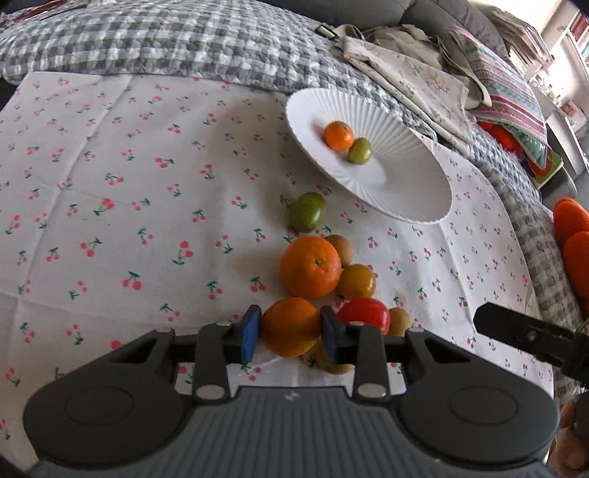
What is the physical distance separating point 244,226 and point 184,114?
0.154 metres

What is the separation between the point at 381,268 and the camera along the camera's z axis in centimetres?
23.6

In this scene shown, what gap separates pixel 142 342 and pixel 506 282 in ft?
1.394

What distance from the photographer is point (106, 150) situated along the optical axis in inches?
7.83

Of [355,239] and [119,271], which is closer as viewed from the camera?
[119,271]

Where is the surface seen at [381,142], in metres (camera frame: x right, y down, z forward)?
(0.120, -0.137, 0.328)

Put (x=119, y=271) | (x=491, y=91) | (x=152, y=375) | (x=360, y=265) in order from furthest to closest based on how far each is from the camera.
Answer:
(x=491, y=91)
(x=360, y=265)
(x=119, y=271)
(x=152, y=375)

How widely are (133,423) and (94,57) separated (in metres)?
0.407

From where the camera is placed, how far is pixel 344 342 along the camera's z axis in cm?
10.0

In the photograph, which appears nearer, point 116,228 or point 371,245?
point 116,228

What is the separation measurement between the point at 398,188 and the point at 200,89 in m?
0.266

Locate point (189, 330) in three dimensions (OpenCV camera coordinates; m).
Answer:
(-0.062, 0.052, 0.156)

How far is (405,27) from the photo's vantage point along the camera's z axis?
55.2cm

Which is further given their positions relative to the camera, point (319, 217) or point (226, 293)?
point (319, 217)

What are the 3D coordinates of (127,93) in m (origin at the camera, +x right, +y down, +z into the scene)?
(-0.193, -0.181, 0.244)

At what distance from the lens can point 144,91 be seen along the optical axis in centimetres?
25.4

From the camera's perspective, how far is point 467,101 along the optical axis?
487 mm

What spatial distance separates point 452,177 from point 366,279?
1.036ft

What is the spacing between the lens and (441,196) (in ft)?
0.912

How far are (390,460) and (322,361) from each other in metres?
0.134

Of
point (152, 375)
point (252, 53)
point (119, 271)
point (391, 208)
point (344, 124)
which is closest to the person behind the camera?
point (152, 375)

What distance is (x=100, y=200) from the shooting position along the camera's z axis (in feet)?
0.577

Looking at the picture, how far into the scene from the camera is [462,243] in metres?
0.311
